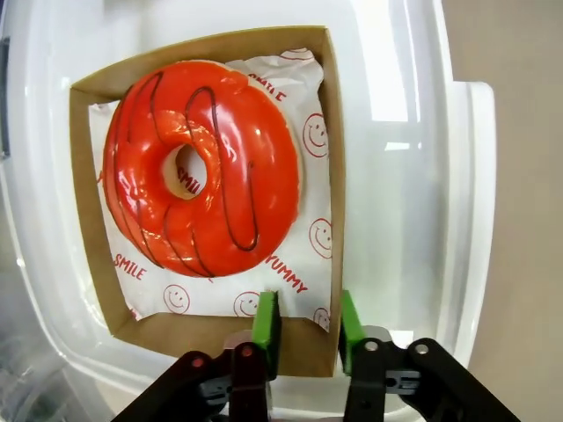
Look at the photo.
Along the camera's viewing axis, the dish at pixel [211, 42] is 11 centimetres out.
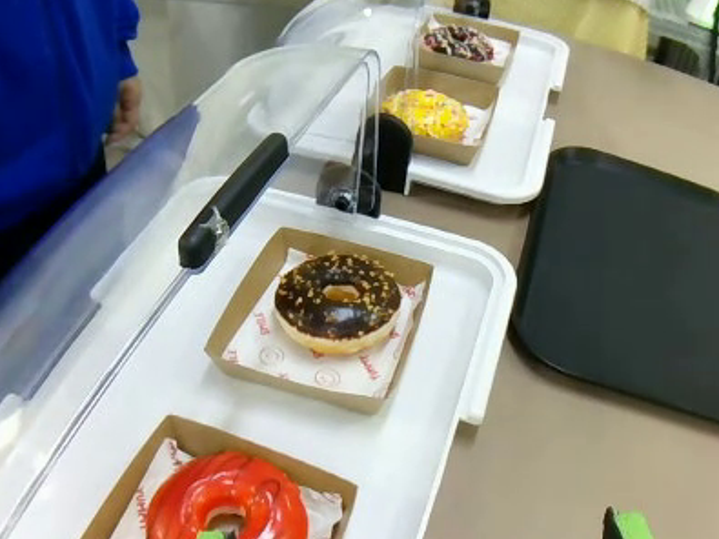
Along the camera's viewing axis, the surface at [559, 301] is 55 centimetres out.
